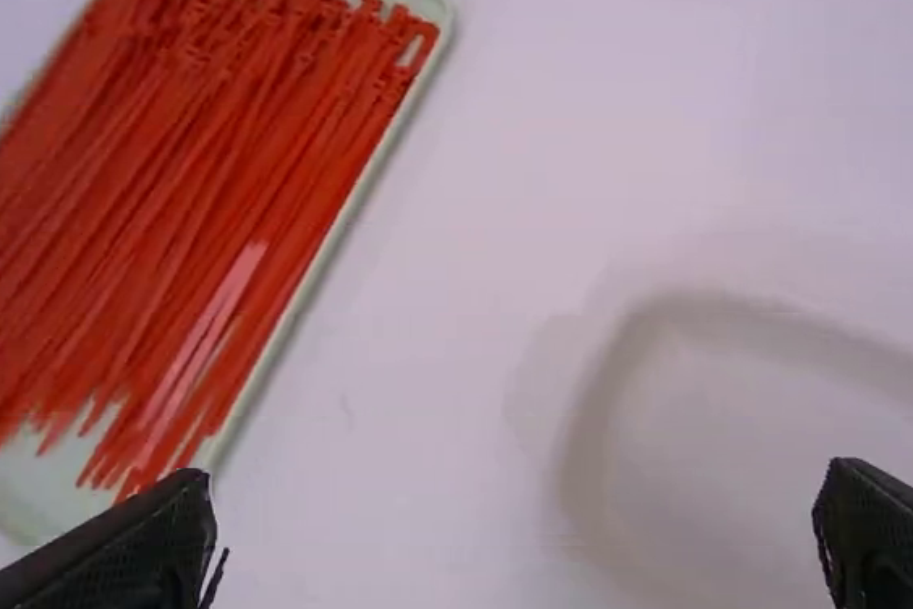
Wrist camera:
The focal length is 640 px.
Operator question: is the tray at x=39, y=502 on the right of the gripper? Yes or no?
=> no
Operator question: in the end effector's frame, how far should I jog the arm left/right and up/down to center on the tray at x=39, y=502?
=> left 245 mm, then down 176 mm
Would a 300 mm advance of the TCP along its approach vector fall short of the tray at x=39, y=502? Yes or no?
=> no
